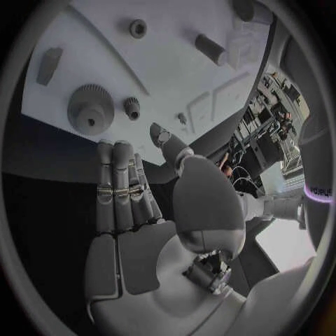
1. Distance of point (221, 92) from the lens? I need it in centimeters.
Somewhere near 15.3 cm.
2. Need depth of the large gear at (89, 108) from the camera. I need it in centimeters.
Around 7.2 cm.
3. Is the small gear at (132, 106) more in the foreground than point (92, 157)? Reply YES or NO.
YES
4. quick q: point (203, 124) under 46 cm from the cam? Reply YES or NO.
YES
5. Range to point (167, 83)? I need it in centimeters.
Somewhere near 10.7 cm.
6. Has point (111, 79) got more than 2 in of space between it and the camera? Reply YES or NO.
YES
